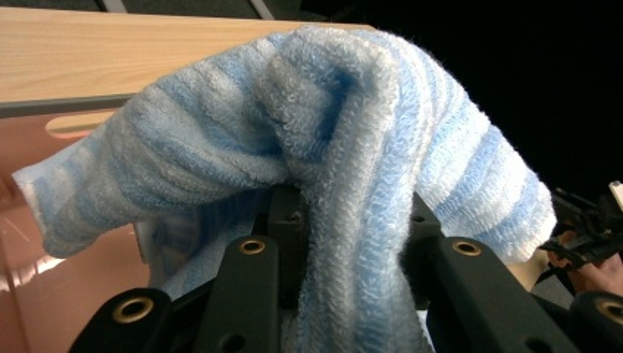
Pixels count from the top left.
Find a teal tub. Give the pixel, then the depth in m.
can't see any teal tub

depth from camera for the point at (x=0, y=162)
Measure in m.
0.233

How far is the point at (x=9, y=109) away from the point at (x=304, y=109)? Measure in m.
0.234

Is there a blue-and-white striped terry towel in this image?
yep

